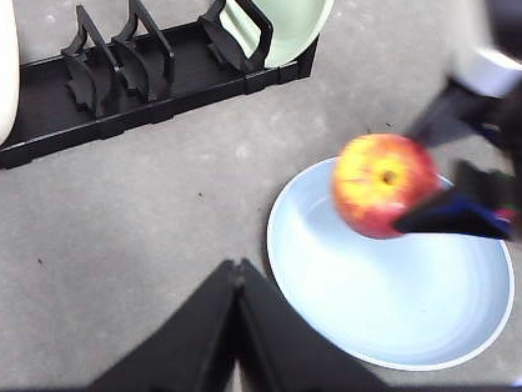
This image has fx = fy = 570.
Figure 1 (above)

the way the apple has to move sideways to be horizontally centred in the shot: left.
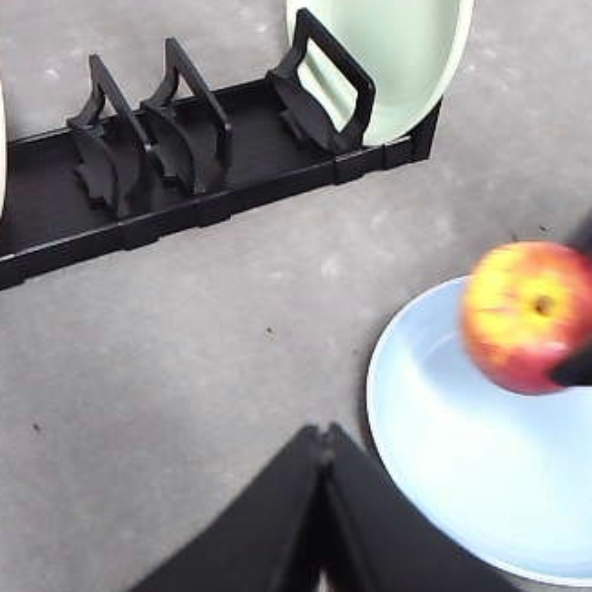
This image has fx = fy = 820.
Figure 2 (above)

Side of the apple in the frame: right.
